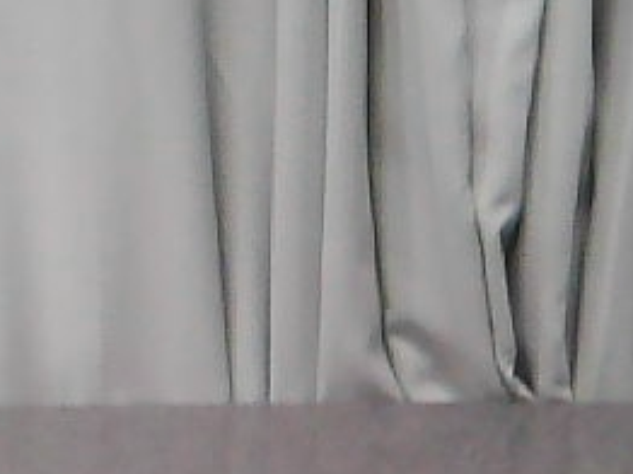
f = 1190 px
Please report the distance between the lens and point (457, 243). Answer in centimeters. 78.0
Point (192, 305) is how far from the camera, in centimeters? 78.2
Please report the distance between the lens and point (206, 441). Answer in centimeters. 73.5
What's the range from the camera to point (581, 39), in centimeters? 75.4
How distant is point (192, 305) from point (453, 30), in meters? 0.243
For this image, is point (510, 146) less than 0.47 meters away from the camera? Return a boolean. false
